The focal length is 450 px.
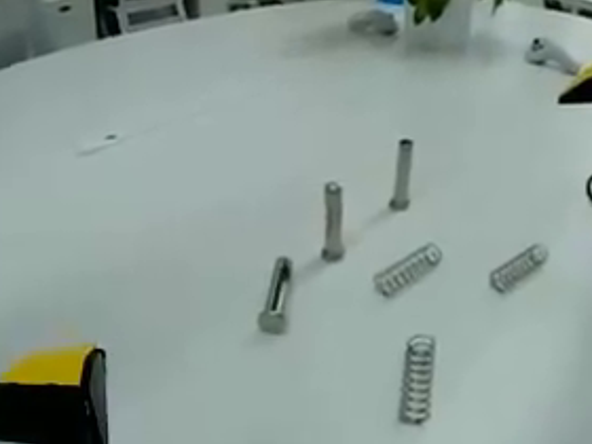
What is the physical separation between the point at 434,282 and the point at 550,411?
0.119 m

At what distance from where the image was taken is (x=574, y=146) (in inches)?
17.46

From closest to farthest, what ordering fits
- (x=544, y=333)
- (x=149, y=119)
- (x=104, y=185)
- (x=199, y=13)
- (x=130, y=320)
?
1. (x=544, y=333)
2. (x=130, y=320)
3. (x=104, y=185)
4. (x=149, y=119)
5. (x=199, y=13)

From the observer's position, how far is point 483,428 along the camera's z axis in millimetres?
195

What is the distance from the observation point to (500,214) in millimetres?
346

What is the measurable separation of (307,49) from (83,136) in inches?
19.14

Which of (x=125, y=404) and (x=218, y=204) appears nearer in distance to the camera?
(x=125, y=404)

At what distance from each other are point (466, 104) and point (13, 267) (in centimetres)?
56.1

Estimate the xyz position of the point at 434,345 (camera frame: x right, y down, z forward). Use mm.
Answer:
(76, 72, 239)

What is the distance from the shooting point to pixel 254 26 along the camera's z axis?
3.362 feet

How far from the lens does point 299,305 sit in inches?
10.95

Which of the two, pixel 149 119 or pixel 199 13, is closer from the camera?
pixel 149 119

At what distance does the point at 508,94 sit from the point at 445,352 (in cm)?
50.3

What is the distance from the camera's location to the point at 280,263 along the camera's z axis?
29.8 cm

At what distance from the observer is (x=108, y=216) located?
362 mm

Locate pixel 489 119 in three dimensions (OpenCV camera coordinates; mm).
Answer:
(244, -127, 515)

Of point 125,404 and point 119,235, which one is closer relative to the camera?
point 125,404

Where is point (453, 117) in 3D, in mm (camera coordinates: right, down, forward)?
(196, -130, 522)

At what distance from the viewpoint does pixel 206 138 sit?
485 millimetres

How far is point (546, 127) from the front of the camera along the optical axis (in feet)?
1.613

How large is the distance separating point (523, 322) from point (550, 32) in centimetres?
118.8

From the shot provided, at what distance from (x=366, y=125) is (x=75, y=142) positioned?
1.153 feet

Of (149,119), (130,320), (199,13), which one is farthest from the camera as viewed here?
(199,13)
